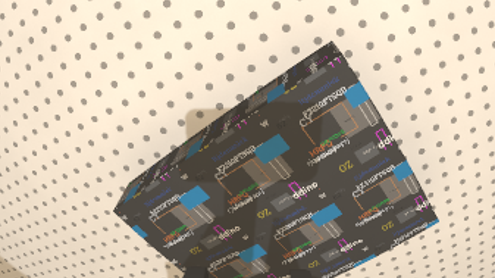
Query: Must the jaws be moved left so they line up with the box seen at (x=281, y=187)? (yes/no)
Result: no
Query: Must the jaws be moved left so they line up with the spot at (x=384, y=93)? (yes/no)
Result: no
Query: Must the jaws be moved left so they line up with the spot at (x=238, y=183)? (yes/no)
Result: yes
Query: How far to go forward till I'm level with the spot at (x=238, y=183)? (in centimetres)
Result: That'd be 7.6 centimetres.
